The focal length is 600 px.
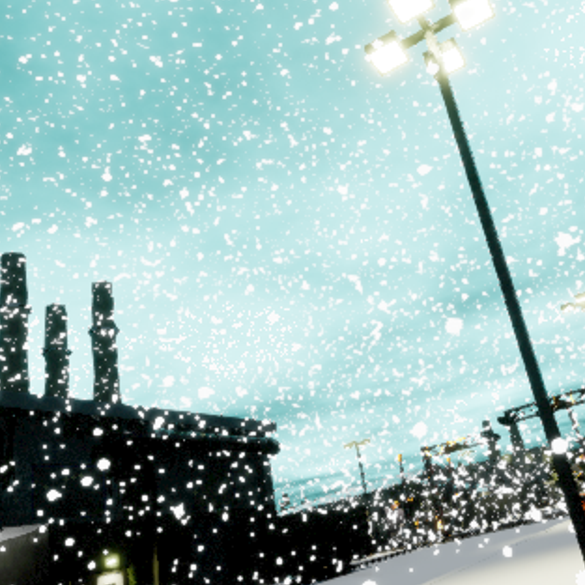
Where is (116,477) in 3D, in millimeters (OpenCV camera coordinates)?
(-8720, 9763, 33108)

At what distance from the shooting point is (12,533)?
96.6ft

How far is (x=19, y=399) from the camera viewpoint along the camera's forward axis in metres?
29.2

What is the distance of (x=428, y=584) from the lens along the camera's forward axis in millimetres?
12670

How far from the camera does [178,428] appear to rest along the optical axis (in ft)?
125

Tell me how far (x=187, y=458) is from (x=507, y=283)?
31.9 meters

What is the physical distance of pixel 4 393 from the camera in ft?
94.5

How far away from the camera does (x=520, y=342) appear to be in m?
8.59

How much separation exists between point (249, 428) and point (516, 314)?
34.7m

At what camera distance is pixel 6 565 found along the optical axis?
30.5 m

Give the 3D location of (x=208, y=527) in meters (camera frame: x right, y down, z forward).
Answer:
(-4.66, 14.38, 37.35)

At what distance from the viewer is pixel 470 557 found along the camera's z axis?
73.9ft

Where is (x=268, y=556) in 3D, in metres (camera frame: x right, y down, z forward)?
(-0.87, 12.83, 29.26)

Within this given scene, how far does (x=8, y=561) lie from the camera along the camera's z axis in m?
30.5
